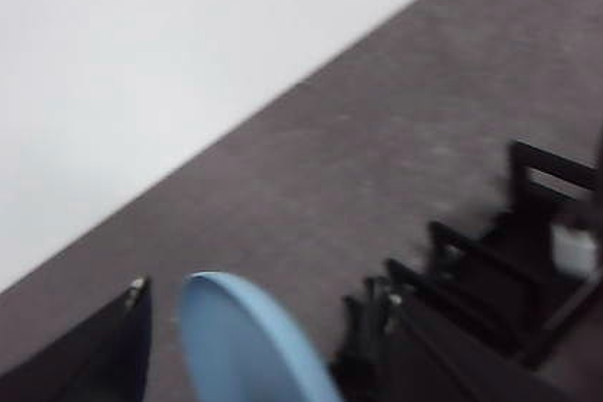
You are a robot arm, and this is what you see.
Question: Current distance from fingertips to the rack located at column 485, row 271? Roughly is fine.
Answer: Close to 429 millimetres.

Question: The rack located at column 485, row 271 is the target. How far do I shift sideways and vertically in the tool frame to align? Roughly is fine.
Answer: To center the rack located at column 485, row 271 on the tool axis, the gripper moves 176 millimetres to the right and 186 millimetres down.

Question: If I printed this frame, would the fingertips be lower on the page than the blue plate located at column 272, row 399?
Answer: No.

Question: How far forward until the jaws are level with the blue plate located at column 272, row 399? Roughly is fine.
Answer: I'd say 266 millimetres.

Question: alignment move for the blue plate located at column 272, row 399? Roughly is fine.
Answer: Just 7 millimetres to the right and 247 millimetres down.

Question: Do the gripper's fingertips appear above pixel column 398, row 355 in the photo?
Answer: Yes.

